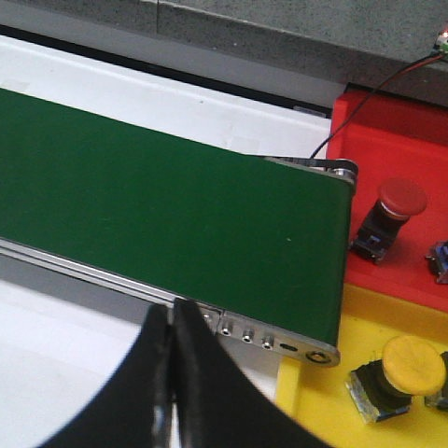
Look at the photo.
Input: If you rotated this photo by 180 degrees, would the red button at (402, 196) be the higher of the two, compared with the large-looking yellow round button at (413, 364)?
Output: No
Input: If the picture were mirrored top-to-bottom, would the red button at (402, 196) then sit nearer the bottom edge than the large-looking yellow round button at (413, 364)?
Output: Yes
